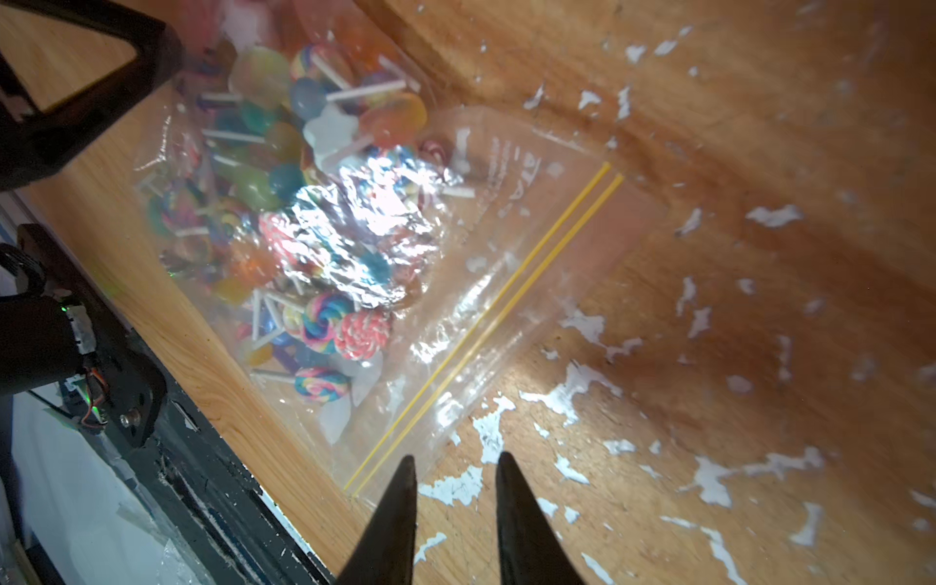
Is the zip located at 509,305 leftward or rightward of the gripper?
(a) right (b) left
a
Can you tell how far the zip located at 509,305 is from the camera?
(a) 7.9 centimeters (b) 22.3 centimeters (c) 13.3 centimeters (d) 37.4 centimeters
c
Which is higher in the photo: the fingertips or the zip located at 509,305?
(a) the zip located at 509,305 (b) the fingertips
a
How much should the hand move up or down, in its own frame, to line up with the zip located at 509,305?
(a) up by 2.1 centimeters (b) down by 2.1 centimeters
a
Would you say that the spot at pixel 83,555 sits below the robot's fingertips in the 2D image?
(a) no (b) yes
b
